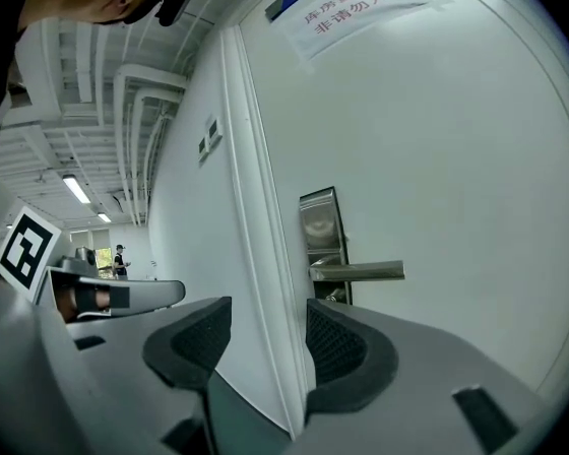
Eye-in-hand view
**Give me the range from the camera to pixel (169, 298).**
120 mm

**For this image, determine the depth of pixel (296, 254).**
312 mm

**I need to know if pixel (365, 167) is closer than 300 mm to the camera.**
yes

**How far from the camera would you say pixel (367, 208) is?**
217 mm

